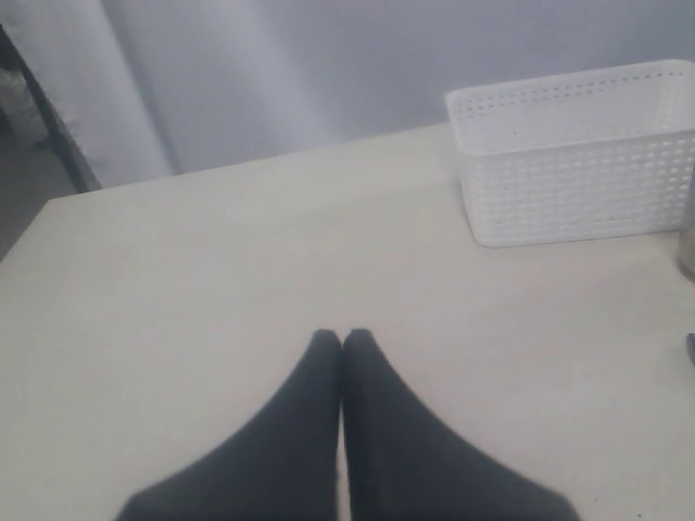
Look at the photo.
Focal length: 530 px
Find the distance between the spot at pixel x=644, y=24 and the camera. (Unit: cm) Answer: 72.1 cm.
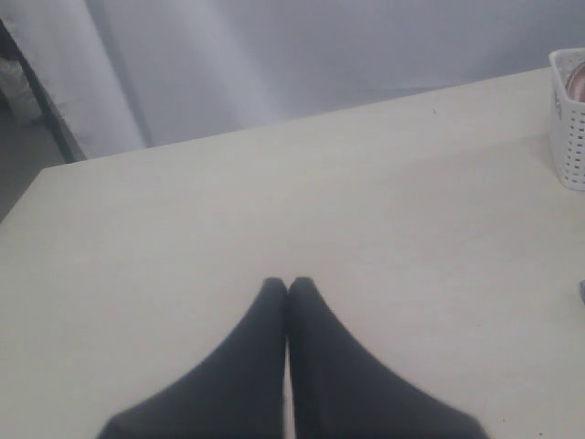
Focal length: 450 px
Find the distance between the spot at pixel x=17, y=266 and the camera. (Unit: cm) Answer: 48.8 cm.
